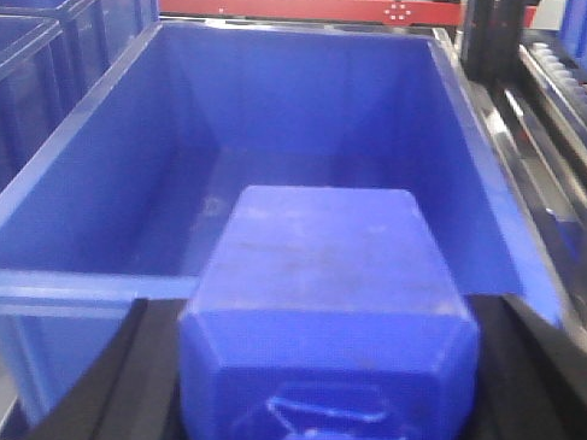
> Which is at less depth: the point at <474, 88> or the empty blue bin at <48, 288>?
empty blue bin at <48, 288>
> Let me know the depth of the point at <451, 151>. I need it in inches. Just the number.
21.5
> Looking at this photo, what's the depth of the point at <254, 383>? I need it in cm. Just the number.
7.4
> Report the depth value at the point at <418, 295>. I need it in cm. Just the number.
8.2
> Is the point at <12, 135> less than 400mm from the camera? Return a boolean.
false
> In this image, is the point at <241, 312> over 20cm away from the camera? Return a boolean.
false
